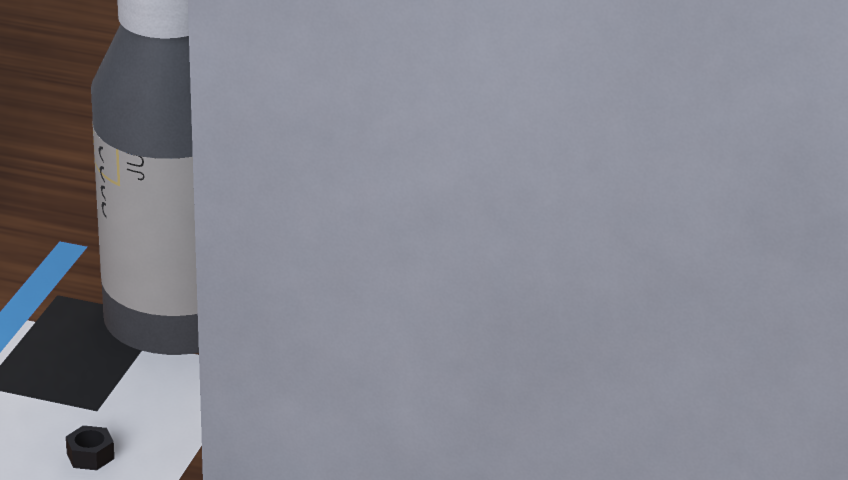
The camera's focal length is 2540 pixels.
- Distance from the nut at (90,447) to the spot at pixel (6,191)?
- About 15.8 cm, straight-line.
- Tell me by how much the spot at pixel (6,210) is farther from the camera than the nut at (90,447).
- That's about 11.7 cm.
- Find the distance between the spot at pixel (70,78) and the spot at pixel (814,265).
- Best guess: 44.7 cm.
- Next, the distance between the spot at pixel (6,210) and the spot at pixel (183,136).
- Best guess: 13.7 cm.
